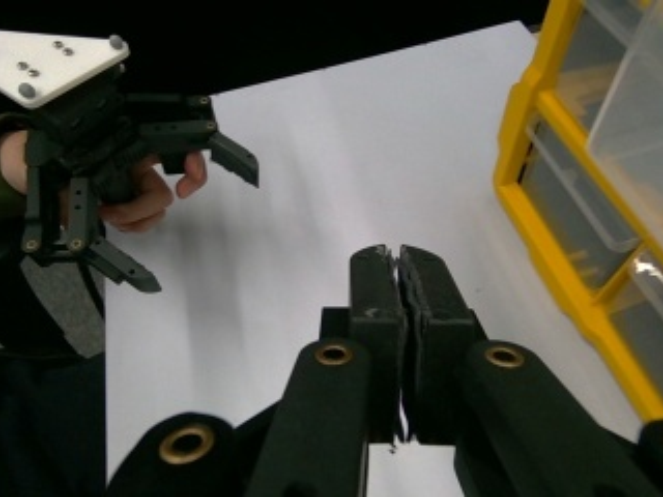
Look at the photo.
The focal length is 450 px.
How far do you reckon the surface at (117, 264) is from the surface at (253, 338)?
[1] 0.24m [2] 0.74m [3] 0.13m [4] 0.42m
3
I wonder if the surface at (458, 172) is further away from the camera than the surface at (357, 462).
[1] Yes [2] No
1
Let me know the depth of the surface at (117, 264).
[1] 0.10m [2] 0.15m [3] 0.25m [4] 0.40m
3
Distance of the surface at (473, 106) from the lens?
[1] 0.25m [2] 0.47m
2
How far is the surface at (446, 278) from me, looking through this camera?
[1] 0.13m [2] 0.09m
2
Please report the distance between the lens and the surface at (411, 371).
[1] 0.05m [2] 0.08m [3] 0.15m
2
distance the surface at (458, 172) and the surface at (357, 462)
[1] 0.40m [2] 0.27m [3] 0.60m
1
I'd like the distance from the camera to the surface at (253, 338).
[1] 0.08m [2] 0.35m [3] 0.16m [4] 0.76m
2
